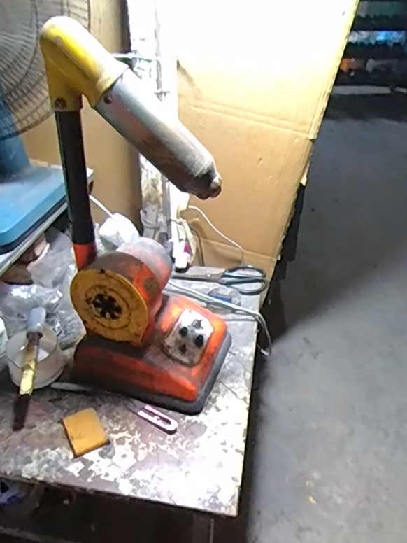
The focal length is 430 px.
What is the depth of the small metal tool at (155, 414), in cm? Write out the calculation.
Edges: (128, 401), (177, 430)
Real span parallel to the image plane ~ 9.0 cm
Apparent span = sqrt((177 - 128)**2 + (430 - 401)**2) = 57 px
Depth = focal length * real span / apparent span = 430 * 9.0 / 57 = 67.9 cm
